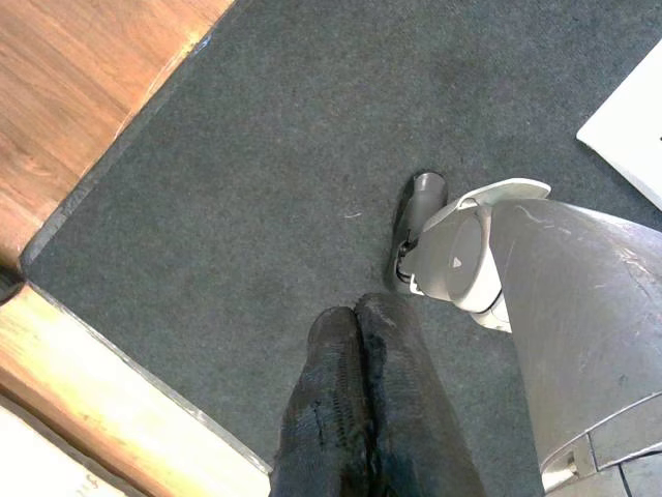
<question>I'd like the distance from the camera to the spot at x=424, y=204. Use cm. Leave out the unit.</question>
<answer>62.0</answer>
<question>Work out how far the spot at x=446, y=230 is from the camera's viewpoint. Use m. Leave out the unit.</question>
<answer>0.371</answer>
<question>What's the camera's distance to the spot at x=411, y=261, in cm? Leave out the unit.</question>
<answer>56.5</answer>
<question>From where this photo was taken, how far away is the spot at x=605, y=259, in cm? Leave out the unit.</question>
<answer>15.2</answer>
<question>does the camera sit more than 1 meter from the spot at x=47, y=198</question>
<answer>No.</answer>
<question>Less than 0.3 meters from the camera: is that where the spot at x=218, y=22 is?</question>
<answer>No.</answer>
